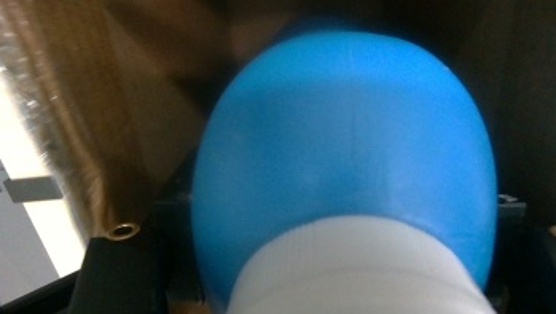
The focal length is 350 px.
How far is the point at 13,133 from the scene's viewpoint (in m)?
0.26

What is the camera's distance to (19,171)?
0.28 metres

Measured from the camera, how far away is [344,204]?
0.07 meters

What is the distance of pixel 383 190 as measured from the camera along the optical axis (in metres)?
0.07

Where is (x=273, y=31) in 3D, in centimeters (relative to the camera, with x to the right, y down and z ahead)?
(-0.3, -7.5, 20.6)

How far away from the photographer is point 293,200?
0.07m

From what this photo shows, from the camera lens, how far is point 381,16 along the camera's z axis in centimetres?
20.0

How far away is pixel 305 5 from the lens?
0.656ft

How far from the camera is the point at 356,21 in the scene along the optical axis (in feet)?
0.66

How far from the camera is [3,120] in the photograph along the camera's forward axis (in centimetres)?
26.1

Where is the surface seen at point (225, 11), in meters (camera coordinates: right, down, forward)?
(-0.030, -0.082, 0.195)
